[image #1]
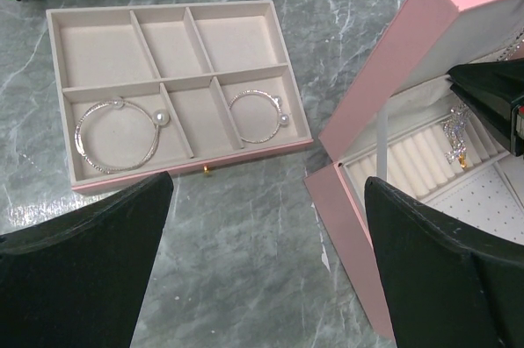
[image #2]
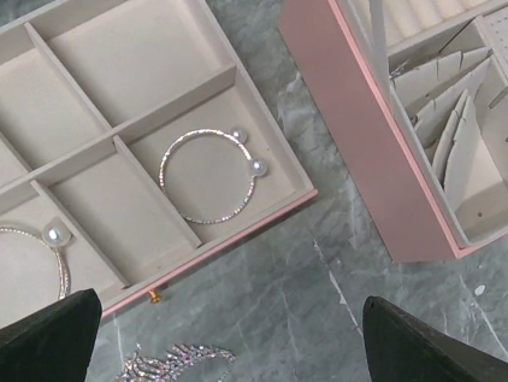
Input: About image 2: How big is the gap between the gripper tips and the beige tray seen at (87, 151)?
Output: approx. 15.6 cm
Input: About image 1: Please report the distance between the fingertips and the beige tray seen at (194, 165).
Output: approx. 18.1 cm
